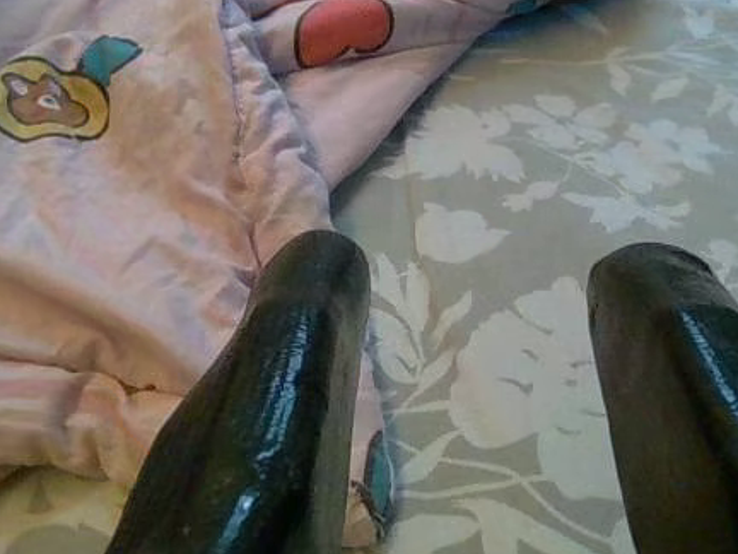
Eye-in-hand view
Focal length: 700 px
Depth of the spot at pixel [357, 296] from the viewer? 9.7 centimetres.
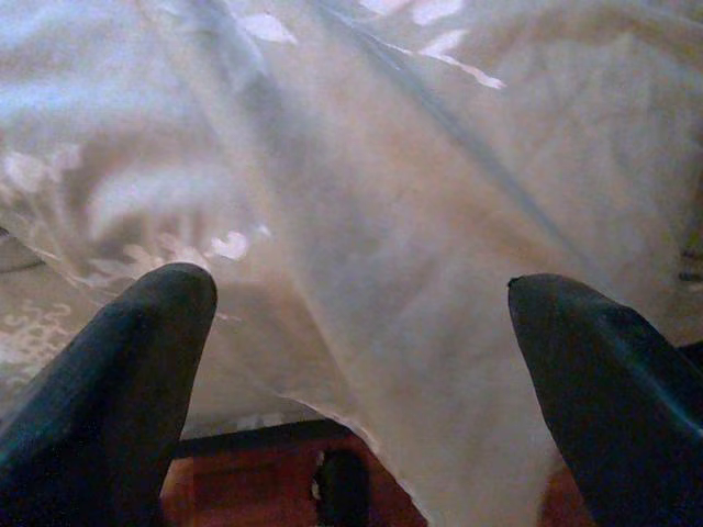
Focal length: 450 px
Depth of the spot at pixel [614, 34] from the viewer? 16.6 centimetres.
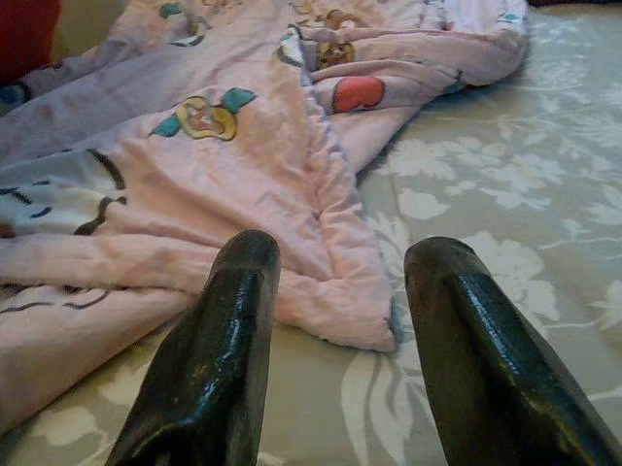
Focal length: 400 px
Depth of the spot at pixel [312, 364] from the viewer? 27.5 centimetres.
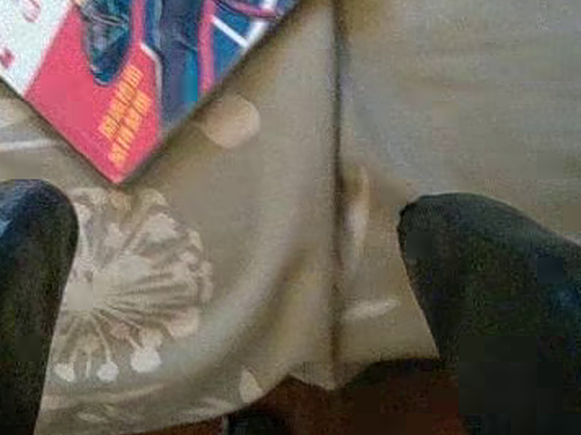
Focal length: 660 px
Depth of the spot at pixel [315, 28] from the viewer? 25.3 centimetres.
